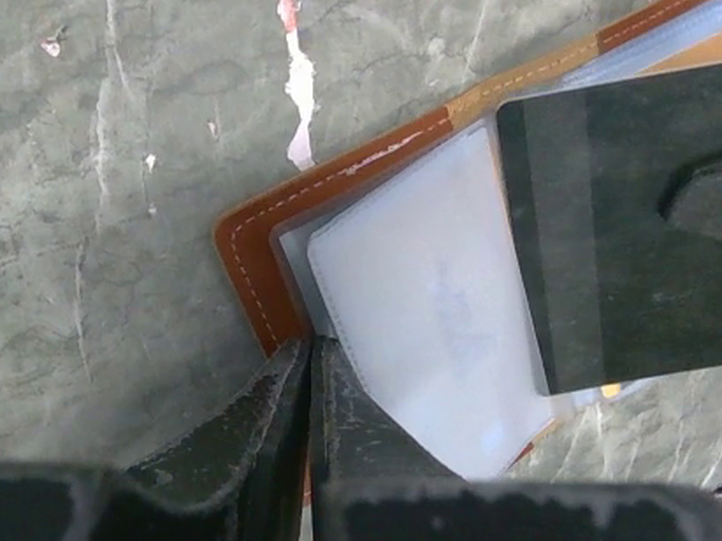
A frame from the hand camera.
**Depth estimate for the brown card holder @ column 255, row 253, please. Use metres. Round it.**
0.14 m.

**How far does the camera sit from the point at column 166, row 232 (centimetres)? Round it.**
13 cm.

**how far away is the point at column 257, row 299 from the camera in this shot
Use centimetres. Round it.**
14 cm.

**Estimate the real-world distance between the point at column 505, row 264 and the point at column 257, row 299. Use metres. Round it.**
0.06 m.

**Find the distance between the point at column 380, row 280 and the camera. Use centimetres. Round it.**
15 cm.

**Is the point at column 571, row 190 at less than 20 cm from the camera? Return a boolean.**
True

